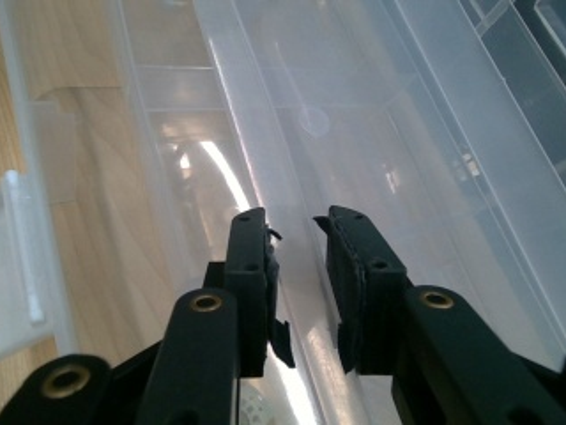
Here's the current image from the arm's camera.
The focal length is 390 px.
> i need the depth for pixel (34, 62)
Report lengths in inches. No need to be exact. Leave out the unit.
11
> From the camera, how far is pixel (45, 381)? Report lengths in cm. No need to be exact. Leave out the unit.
5
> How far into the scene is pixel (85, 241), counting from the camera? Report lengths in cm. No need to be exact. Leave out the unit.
24
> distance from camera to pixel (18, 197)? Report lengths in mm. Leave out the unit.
146
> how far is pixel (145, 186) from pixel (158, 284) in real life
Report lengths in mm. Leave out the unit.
73
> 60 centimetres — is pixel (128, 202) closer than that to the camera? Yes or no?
yes
